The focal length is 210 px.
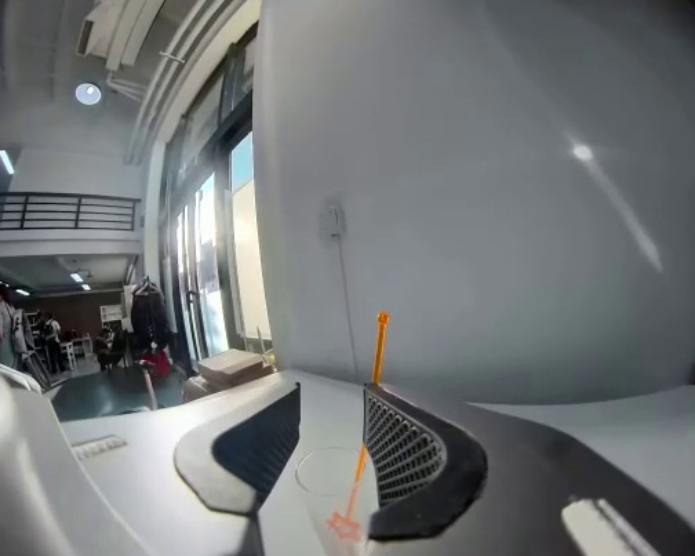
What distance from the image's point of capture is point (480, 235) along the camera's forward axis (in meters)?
0.440

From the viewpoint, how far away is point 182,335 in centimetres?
235.0

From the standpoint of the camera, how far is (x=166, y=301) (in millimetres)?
2754

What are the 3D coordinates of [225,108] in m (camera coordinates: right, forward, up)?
(-1.255, 1.646, 1.811)

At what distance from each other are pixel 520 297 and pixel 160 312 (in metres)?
3.746

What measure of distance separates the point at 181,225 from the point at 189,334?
4.792 feet

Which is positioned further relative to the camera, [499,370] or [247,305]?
[247,305]

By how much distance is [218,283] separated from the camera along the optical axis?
5.211 ft

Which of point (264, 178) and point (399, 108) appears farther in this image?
point (264, 178)

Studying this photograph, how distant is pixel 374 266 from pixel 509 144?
0.473m

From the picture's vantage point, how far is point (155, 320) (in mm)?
2154

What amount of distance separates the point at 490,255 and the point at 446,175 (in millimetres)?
223

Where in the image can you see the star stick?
[378,349]

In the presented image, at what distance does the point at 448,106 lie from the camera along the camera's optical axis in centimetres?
44.7

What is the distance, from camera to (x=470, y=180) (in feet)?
1.453

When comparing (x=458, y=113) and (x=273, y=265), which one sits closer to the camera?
(x=458, y=113)

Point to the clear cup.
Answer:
(338, 491)

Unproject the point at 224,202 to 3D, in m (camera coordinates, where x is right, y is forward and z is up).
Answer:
(-1.104, 1.649, 0.695)

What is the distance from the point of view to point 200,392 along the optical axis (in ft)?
2.311
